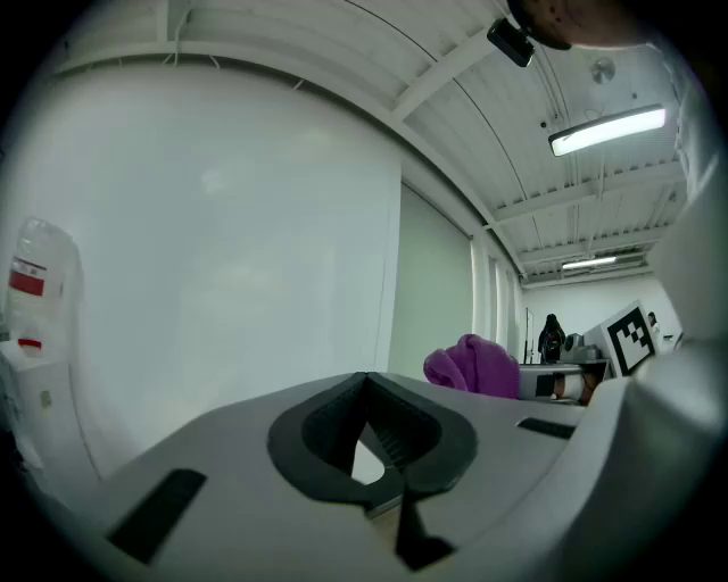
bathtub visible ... No.
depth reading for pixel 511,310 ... 119 in.
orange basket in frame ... No.
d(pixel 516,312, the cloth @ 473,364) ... 193 in.
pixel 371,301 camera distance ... 37 in.
